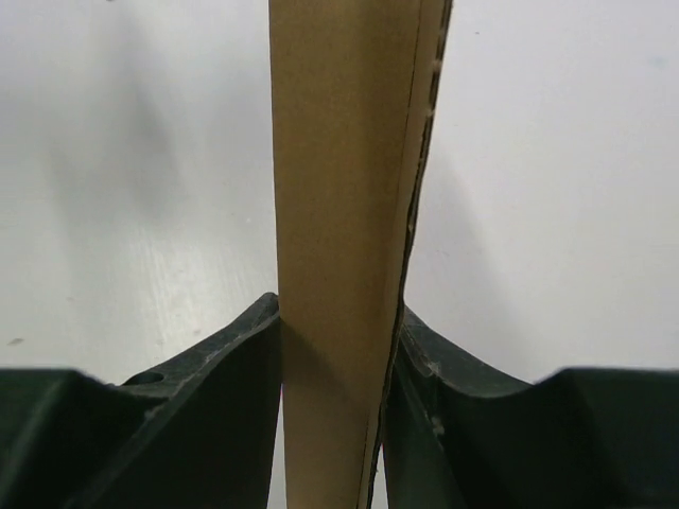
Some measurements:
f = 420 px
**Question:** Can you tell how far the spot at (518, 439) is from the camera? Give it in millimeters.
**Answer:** About 41 mm.

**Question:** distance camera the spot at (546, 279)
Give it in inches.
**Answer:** It's roughly 12.9 in from the lens.

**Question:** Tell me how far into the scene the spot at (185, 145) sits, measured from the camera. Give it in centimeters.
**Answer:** About 34.8 cm from the camera.

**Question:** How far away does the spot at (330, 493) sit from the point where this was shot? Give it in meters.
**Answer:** It's about 0.153 m away.

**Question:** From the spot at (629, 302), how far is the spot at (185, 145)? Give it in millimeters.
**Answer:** About 382 mm apart.

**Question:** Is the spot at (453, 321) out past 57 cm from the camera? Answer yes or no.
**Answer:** No

